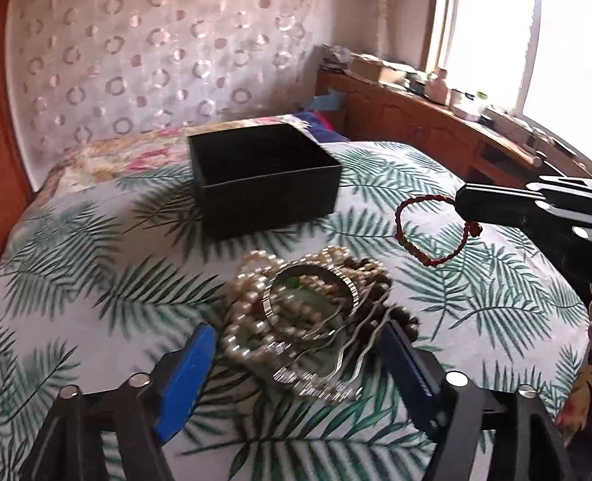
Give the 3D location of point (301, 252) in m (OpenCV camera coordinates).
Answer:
(0.005, 0.010, 0.230)

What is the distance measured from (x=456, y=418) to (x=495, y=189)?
113 mm

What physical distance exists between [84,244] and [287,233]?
210 millimetres

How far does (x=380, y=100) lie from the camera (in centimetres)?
151.0

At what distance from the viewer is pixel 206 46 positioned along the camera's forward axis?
1485 millimetres

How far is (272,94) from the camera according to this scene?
1929mm

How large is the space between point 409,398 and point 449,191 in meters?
0.36

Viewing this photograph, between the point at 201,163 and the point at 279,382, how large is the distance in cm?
25.0

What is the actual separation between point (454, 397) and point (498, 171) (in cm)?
133.6

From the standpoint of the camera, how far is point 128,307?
6.73 inches

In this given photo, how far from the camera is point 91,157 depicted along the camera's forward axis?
93.6 centimetres

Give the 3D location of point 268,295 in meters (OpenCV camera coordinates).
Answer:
(-0.017, 0.033, 0.161)

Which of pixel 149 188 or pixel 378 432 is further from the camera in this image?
pixel 149 188

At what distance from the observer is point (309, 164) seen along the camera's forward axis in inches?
11.25

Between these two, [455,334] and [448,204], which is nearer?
[455,334]

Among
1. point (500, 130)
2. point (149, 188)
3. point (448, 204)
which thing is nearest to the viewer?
point (149, 188)

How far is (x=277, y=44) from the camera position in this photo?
5.455ft

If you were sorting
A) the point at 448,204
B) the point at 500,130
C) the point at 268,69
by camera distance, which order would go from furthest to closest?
the point at 268,69
the point at 500,130
the point at 448,204

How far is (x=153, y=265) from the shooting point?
0.20 m

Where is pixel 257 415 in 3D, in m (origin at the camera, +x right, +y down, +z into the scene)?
(-0.022, 0.098, 0.129)

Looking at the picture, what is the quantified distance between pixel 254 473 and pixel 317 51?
95.95 inches

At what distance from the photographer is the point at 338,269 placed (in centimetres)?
19.2
